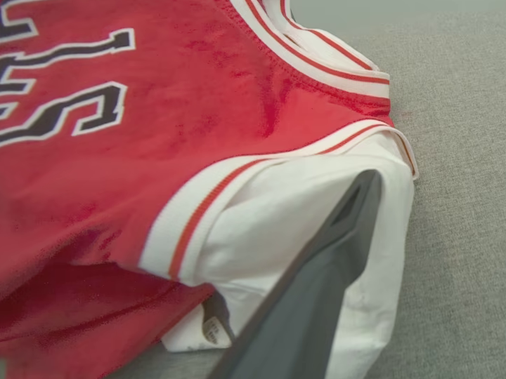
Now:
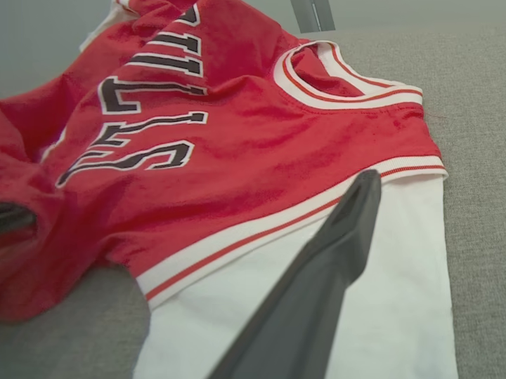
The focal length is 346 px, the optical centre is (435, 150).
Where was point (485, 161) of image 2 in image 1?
[451, 153]
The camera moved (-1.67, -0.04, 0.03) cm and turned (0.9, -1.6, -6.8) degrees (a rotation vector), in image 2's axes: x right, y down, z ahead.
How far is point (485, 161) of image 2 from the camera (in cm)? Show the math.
Match in image 1: (451, 153)
Lens distortion: small
Without the rotation = (451, 153) rotated by (-0.9, 1.6, 6.8) degrees = (460, 161)
Parallax in x = 460 - 485 = -25 px
Pixels from centre = 460 - 435 = 25 px
Depth = (focal length × move right - pixels from centre × move ahead) / parallax = (346 × (-1.67) - 25 × 0.03) / (-25) = (-577.82 - 0.75) / (-25) = -578.57 / (-25) = 23.1 cm
